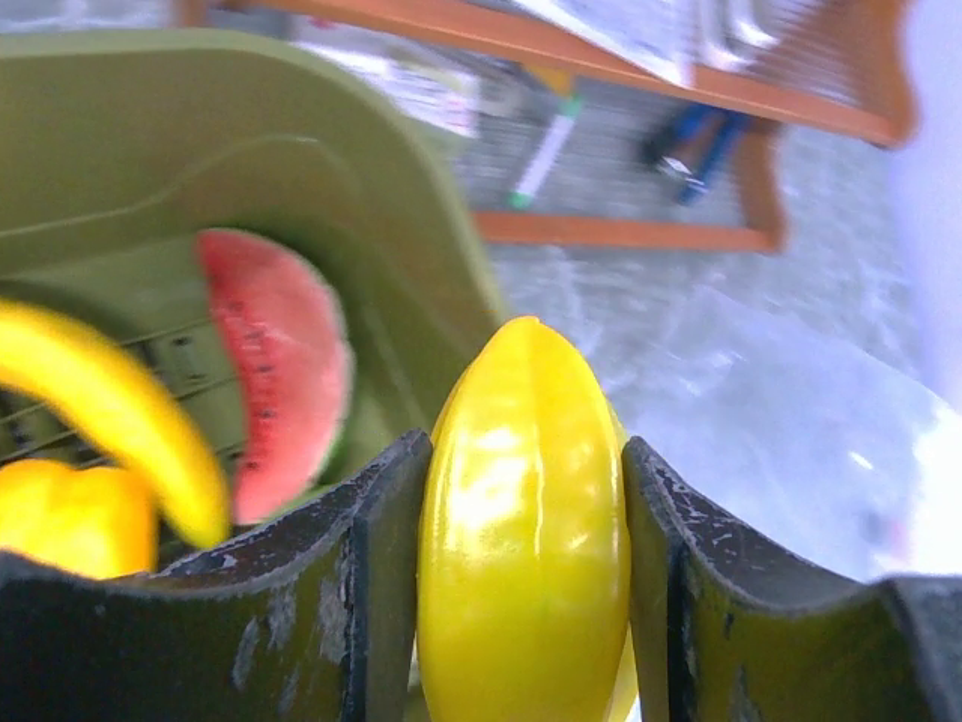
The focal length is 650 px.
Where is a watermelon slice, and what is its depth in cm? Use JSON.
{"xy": [274, 370], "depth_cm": 32.2}
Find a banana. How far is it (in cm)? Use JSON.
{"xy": [86, 400], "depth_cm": 26.5}
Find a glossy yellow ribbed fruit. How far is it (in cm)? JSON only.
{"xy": [522, 510], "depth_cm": 11.9}
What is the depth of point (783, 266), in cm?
65.5
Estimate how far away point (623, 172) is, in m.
0.550
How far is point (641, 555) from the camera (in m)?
0.107
